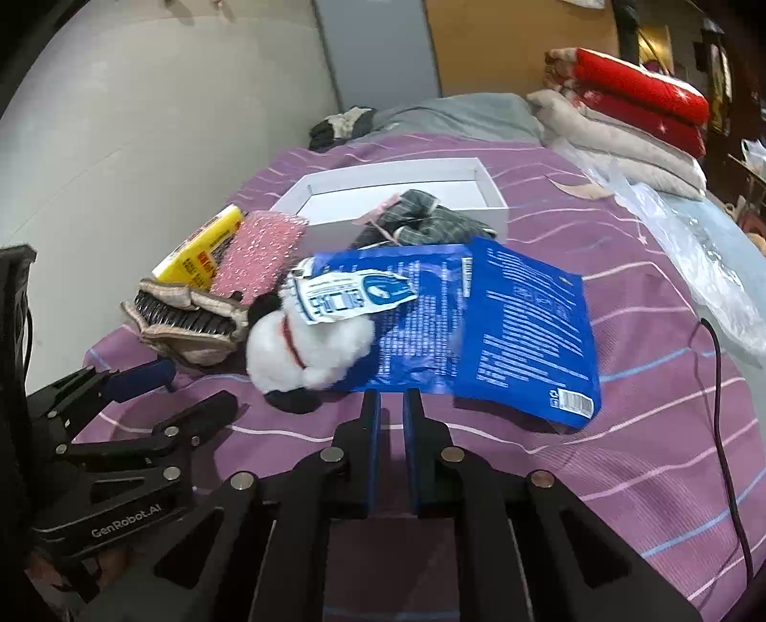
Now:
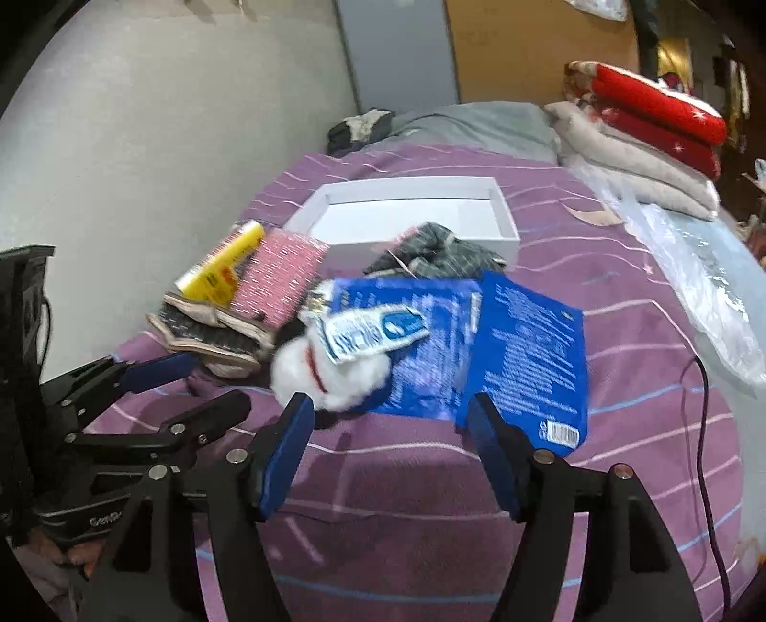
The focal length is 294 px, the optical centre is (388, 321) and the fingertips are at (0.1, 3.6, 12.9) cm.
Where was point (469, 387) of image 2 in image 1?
[467, 354]
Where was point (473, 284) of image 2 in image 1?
[463, 249]
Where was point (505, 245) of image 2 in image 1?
[494, 215]
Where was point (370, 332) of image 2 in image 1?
[351, 295]
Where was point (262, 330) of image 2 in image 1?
[237, 308]
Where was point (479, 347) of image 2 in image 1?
[475, 311]
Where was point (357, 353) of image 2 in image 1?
[336, 315]
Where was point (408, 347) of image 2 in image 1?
[395, 314]
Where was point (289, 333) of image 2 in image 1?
[265, 309]
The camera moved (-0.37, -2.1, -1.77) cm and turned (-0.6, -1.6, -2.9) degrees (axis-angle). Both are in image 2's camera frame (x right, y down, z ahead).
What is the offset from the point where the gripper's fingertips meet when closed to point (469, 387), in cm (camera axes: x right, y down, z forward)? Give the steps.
In image 1: (467, 354)
Lens distortion: too large to triangulate
Estimated depth ≈ 15.2 cm
Right of the camera ≈ 4.4 cm
Down from the camera ≈ 3.6 cm
Offset = (right, down, depth) − fingertips = (4.4, 3.6, 15.2) − (0.1, 3.6, 12.9) = (4.3, 0.0, 2.3) cm
Between the fingers? no
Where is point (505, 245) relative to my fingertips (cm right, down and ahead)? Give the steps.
In image 1: (494, 215)
Lens distortion: too large to triangulate
Estimated depth ≈ 25.0 cm
Right of the camera ≈ 10.8 cm
Down from the camera ≈ -7.1 cm
Offset = (right, down, depth) − fingertips = (10.8, -7.1, 25.0) − (0.1, 3.6, 12.9) = (10.7, -10.7, 12.1) cm
Between the fingers? no
